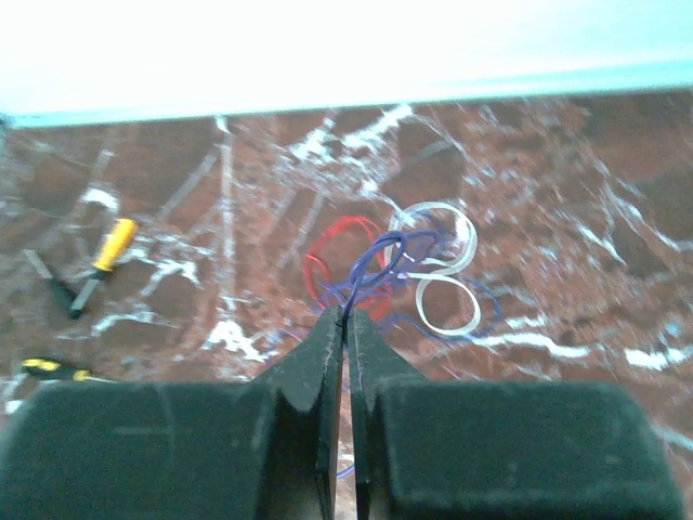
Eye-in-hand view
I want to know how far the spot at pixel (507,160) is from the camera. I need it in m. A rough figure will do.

Maybe 0.46 m.

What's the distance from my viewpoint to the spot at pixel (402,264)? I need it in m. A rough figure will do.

0.46 m.

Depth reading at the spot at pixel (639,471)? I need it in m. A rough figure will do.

Maybe 0.03 m.

